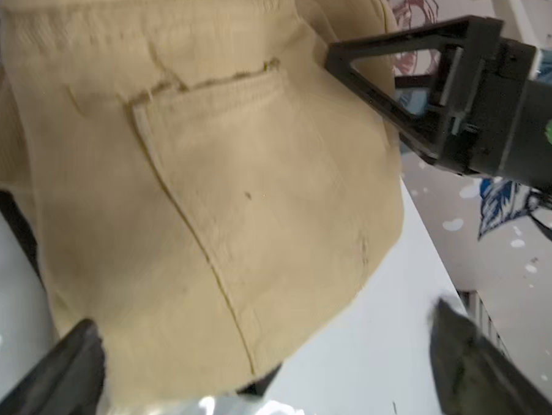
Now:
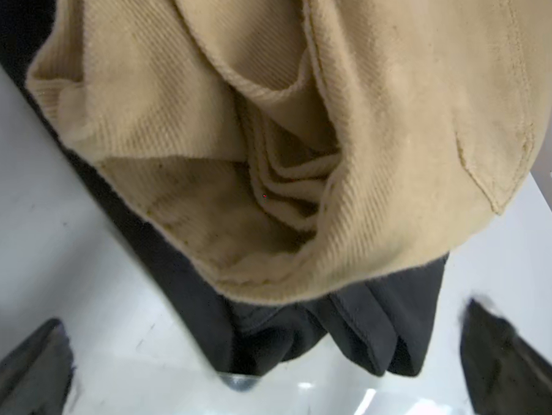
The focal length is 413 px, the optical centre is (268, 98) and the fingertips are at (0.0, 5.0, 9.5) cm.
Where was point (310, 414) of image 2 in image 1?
[178, 412]
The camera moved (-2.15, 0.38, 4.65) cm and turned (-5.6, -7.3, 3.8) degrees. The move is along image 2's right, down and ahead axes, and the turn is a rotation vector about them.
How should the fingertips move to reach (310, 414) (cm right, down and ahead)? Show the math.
In image 1: (178, 412)
Lens distortion: small
Corrected for the turn = (178, 412) rotated by (5.6, 7.3, -3.8) degrees = (254, 351)
Shift in y = 351 - 414 = -63 px
Pixels from centre = 351 - 98 = 253 px
Depth = (focal length × move down - pixels from centre × move ahead) / shift = (413 × 0.38 - 253 × 4.65) / (-63) = (156.94 - 1176.45) / (-63) = -1019.51 / (-63) = 16.2 cm
Right of the camera ≈ 1.7 cm
Down from the camera ≈ 11.6 cm
Offset = (right, down, depth) - fingertips = (1.7, 11.6, 16.2) - (0.0, 5.0, 9.5) = (1.7, 6.6, 6.7) cm
If I closed now, would that point be between the fingertips? no
